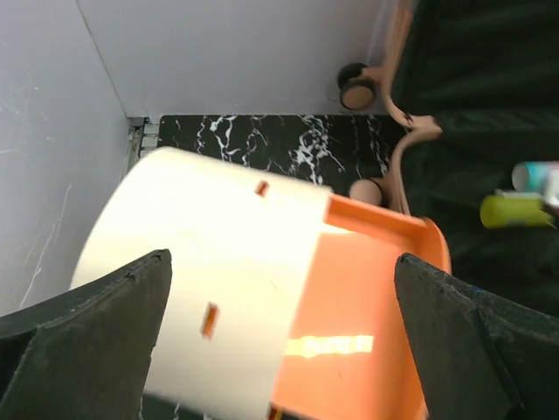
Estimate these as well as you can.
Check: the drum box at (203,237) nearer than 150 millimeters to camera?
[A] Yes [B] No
B
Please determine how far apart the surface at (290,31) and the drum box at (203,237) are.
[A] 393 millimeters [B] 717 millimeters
A
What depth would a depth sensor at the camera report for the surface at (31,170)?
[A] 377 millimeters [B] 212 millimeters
A
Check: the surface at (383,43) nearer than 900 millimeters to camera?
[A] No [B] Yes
B
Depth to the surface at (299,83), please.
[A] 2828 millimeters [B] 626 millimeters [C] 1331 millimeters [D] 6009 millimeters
B
